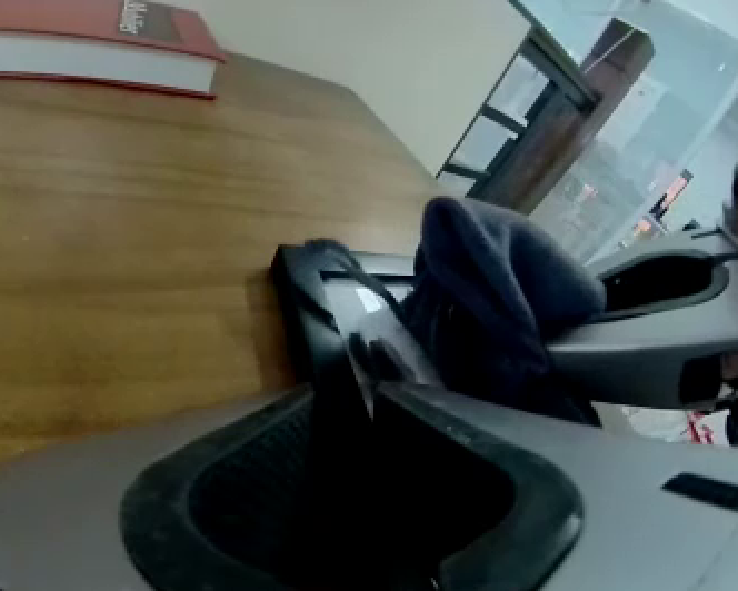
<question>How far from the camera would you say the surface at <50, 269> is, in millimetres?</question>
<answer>92 millimetres.</answer>
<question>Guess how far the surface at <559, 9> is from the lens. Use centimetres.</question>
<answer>226.8 centimetres.</answer>
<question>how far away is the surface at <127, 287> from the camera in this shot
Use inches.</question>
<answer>4.2 inches.</answer>
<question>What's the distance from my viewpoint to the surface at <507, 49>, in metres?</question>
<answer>0.486 metres.</answer>
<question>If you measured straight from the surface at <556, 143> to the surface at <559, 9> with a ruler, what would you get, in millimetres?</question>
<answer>2794 millimetres.</answer>
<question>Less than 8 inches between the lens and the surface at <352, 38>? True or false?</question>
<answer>False.</answer>
